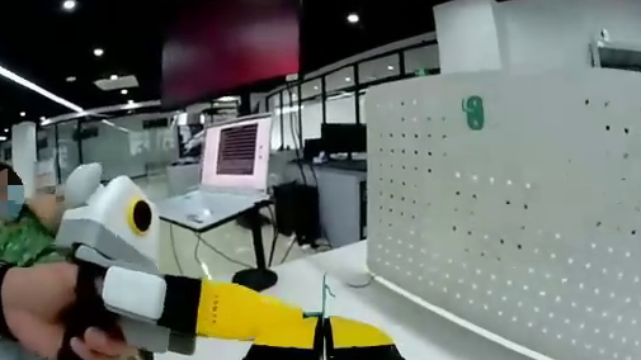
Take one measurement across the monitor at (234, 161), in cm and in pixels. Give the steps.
Physical size ≈ 22.1 cm
Opposite edges: (233, 188), (238, 119)
Size in pixels = √((238 - 233)² + (188 - 119)²) = 69 px
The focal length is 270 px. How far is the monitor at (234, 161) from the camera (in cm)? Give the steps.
Distance from the camera = focal length · physical size / size in pixels = 270 · 22.1 / 69 = 86.5 cm
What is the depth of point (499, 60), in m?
1.849
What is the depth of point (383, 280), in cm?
50.8
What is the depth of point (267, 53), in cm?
57.9
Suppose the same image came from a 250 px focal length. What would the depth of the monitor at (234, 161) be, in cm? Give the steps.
Distance from the camera = focal length · physical size / size in pixels = 250 · 22.1 / 69 = 80.1 cm
